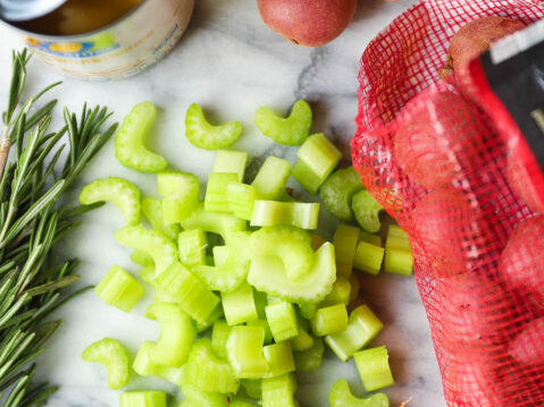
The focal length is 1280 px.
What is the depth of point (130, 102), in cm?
47.9
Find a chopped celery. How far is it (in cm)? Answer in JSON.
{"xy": [296, 286], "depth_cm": 44.5}
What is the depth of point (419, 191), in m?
0.422
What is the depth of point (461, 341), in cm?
41.8
